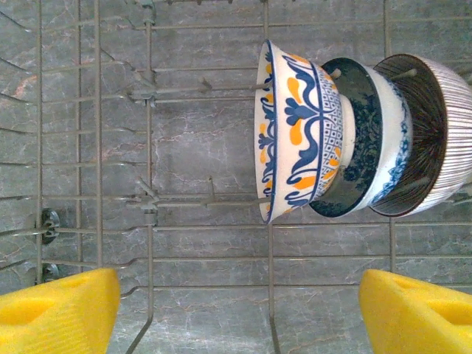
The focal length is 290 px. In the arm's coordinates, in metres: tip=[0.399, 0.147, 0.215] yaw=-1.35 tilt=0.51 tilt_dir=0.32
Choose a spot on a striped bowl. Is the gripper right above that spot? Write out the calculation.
Striped bowl: pixel (438, 96)
Going straight down, the gripper lands at: (249, 220)
Offset right in the picture ≈ 0.107 m
Offset up in the picture ≈ 0.083 m
Picture right, in the arm's axes = (cos(yaw), sin(yaw)) = (cos(-1.35), sin(-1.35)) = (0.219, -0.976)
Picture up, in the arm's axes = (-sin(yaw), cos(yaw)) = (0.976, 0.219)
Move = offset right × picture right + offset up × picture up = 0.107 × (0.219, -0.976) + 0.083 × (0.976, 0.219) = (0.104, -0.086) m
New position = tip + move = (0.399, 0.147) + (0.104, -0.086) = (0.503, 0.061) m
Length of the move = √(0.104² + (-0.086)²) = 0.135 m
Lined up (within 0.02 m)? 0.135 ≥ 0.02, so no
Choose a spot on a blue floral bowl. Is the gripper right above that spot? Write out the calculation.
Blue floral bowl: pixel (384, 129)
Going straight down, the gripper lands at: (249, 220)
Offset right in the picture ≈ 0.079 m
Offset up in the picture ≈ 0.065 m
Picture right, in the arm's axes = (cos(yaw), sin(yaw)) = (cos(-1.35), sin(-1.35)) = (0.219, -0.976)
Picture up, in the arm's axes = (-sin(yaw), cos(yaw)) = (0.976, 0.219)
Move = offset right × picture right + offset up × picture up = 0.079 × (0.219, -0.976) + 0.065 × (0.976, 0.219) = (0.081, -0.063) m
New position = tip + move = (0.399, 0.147) + (0.081, -0.063) = (0.480, 0.084) m
Length of the move = √(0.081² + (-0.063)²) = 0.103 m
Lined up (within 0.02 m)? 0.103 ≥ 0.02, so no
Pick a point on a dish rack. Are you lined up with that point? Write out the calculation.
Dish rack: pixel (148, 91)
Going straight down, the gripper lands at: (249, 220)
Offset right in the picture ≈ -0.104 m
Offset up in the picture ≈ 0.132 m
Picture right, in the arm's axes = (cos(yaw), sin(yaw)) = (cos(-1.35), sin(-1.35)) = (0.219, -0.976)
Picture up, in the arm's axes = (-sin(yaw), cos(yaw)) = (0.976, 0.219)
Move = offset right × picture right + offset up × picture up = -0.104 × (0.219, -0.976) + 0.132 × (0.976, 0.219) = (0.106, 0.130) m
New position = tip + move = (0.399, 0.147) + (0.106, 0.130) = (0.505, 0.277) m
Length of the move = √(0.106² + 0.130²) = 0.168 m
Lined up (within 0.02 m)? 0.168 ≥ 0.02, so no
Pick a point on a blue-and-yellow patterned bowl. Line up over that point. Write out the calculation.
Blue-and-yellow patterned bowl: pixel (297, 110)
Going straight down, the gripper lands at: (249, 220)
Offset right in the picture ≈ 0.027 m
Offset up in the picture ≈ 0.072 m
Picture right, in the arm's axes = (cos(yaw), sin(yaw)) = (cos(-1.35), sin(-1.35)) = (0.219, -0.976)
Picture up, in the arm's axes = (-sin(yaw), cos(yaw)) = (0.976, 0.219)
Move = offset right × picture right + offset up × picture up = 0.027 × (0.219, -0.976) + 0.072 × (0.976, 0.219) = (0.076, -0.011) m
New position = tip + move = (0.399, 0.147) + (0.076, -0.011) = (0.475, 0.136) m
Length of the move = √(0.076² + (-0.011)²) = 0.077 m
Lined up before moving (within 0.02 m)? 0.077 ≥ 0.02, so no
